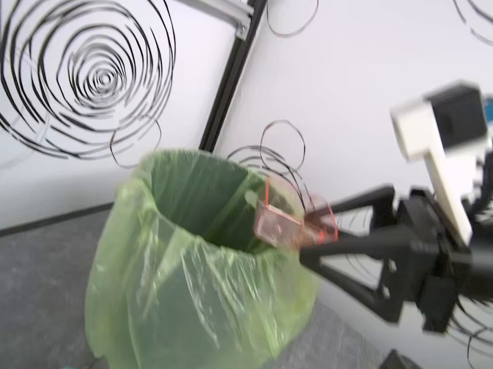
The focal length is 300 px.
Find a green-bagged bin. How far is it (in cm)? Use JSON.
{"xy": [199, 300], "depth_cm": 24.3}
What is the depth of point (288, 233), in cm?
25.2
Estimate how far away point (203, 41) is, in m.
0.623
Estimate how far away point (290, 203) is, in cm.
38.1
